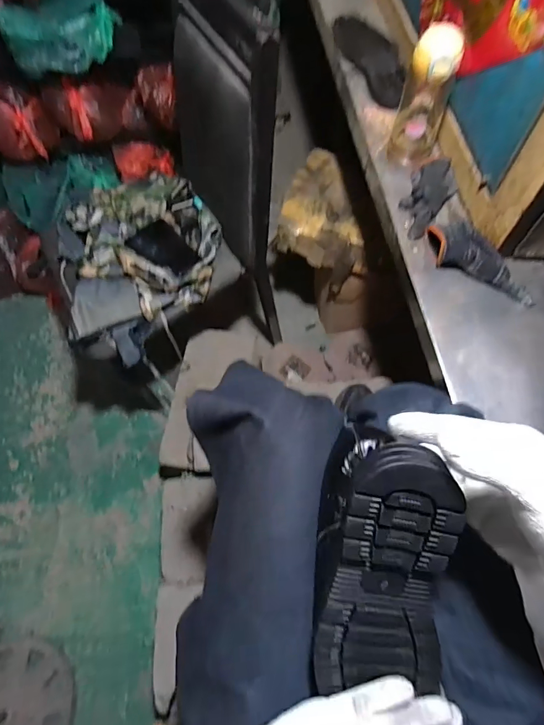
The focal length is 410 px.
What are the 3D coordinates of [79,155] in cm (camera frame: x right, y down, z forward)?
(-63.3, -68.2, 135.7)

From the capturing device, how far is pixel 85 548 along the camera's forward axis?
114.7 cm

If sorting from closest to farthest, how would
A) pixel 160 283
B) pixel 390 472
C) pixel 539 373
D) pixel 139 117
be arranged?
pixel 390 472 → pixel 539 373 → pixel 160 283 → pixel 139 117

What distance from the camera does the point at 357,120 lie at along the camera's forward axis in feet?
2.61

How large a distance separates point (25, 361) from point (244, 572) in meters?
1.28

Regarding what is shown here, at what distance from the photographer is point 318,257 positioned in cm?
105.8

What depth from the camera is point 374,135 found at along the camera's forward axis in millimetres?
761

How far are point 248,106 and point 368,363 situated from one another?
0.85 meters

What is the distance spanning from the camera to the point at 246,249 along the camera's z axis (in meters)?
0.95

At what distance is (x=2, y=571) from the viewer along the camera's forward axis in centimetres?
114.6

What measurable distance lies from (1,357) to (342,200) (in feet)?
3.94

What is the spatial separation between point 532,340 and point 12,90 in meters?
1.45

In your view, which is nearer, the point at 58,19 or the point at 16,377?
the point at 58,19

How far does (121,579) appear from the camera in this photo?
1121 millimetres

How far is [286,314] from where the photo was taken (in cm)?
145.5

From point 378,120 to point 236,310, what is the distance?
83.2 cm

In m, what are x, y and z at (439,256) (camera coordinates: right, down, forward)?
(0.257, -0.163, 0.635)

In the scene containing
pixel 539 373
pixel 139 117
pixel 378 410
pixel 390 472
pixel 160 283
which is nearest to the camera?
pixel 390 472

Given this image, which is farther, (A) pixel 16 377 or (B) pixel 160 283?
(A) pixel 16 377

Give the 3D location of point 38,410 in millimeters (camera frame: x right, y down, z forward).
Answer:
(-746, 155, 1320)

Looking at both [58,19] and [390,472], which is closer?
[390,472]

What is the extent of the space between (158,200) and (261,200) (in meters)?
0.34

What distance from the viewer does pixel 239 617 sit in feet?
1.24
